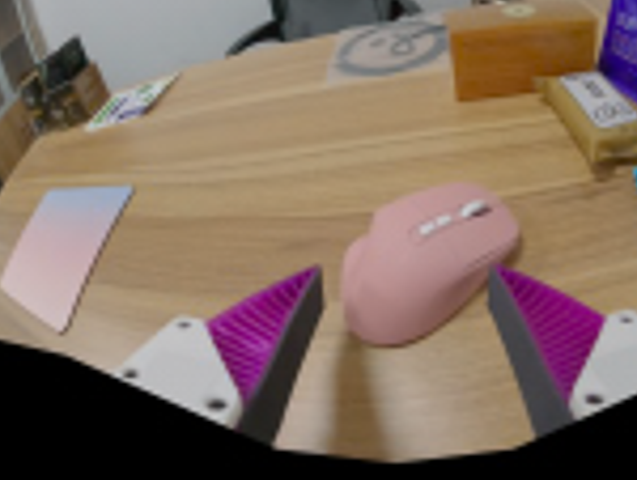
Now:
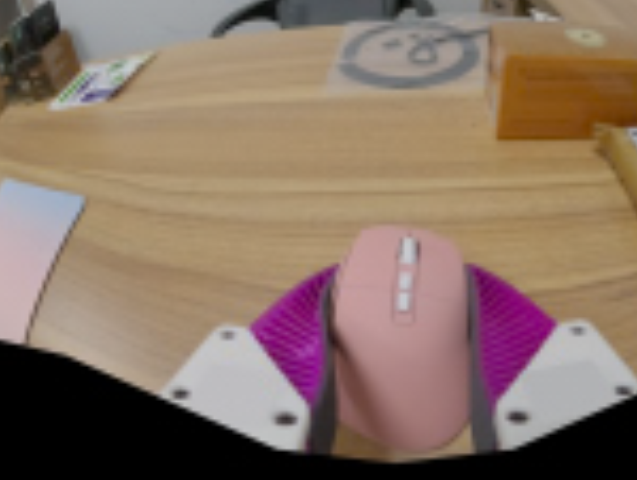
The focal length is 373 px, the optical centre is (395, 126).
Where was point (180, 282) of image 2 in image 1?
[217, 226]
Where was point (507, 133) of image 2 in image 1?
[466, 95]
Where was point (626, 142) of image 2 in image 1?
[558, 86]
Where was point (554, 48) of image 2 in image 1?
[489, 22]
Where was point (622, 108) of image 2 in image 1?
[559, 63]
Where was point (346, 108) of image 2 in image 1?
[340, 93]
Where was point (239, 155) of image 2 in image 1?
[260, 136]
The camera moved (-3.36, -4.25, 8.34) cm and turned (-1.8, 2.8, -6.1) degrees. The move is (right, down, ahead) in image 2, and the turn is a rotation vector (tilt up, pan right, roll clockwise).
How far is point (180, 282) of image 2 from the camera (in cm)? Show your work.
Same point in image 1: (217, 226)
Lens distortion: too large to triangulate
Depth ≈ 19.7 cm
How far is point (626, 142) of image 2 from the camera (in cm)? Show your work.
Same point in image 1: (558, 86)
Lens distortion: too large to triangulate
Depth ≈ 23.4 cm
